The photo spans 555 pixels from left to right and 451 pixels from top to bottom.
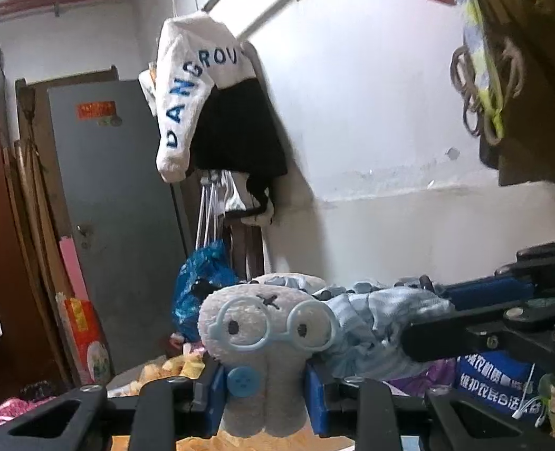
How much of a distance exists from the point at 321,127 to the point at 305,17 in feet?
1.248

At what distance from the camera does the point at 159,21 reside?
2.257 metres

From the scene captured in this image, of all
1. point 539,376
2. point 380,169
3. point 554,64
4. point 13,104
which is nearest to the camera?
point 554,64

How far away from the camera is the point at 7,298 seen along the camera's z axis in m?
1.832

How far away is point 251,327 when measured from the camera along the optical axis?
0.134 m

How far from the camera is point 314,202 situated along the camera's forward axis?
4.414 ft

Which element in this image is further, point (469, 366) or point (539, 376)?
point (469, 366)

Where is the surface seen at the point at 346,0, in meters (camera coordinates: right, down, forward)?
(0.201, -0.662, 1.002)

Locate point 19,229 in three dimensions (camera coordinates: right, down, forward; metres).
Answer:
(-1.493, -0.018, 1.941)

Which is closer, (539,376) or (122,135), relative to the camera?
(539,376)

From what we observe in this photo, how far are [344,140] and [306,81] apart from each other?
0.256 metres

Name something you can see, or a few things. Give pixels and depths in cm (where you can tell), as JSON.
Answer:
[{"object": "grey door", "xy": [116, 215], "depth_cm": 248.9}, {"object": "grey plush toy", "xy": [264, 352], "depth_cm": 13.2}, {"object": "light blue striped cloth", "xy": [364, 326]}]

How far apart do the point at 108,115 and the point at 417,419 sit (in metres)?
2.773

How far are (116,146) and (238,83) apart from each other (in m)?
1.443

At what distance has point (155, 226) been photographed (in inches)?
103.85

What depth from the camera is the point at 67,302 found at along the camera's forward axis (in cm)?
217.3

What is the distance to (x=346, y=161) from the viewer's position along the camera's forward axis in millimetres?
1175

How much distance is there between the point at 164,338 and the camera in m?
2.597
